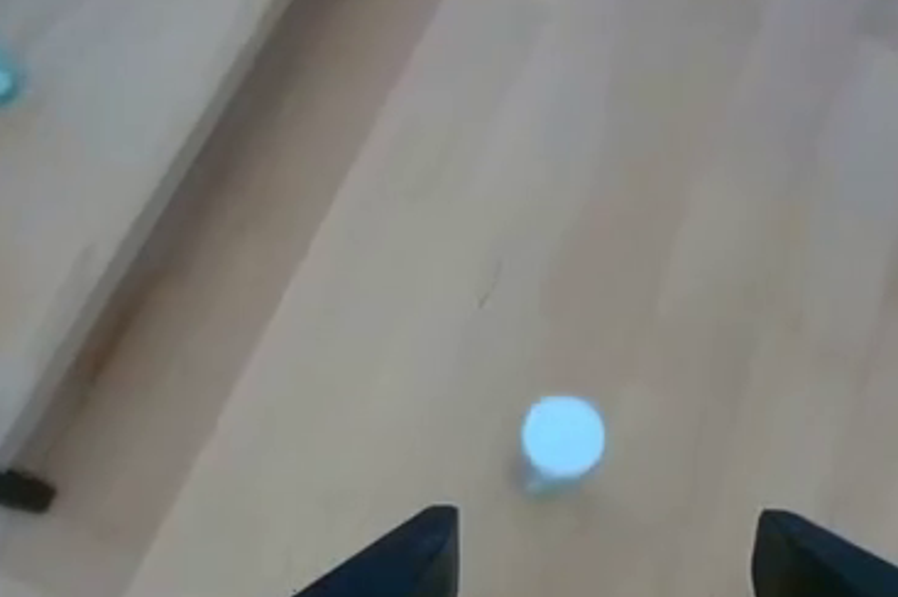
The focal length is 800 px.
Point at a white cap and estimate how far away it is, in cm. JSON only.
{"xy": [561, 431], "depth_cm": 25.3}
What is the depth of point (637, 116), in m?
0.358
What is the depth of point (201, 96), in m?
0.285
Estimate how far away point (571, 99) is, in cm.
35.5
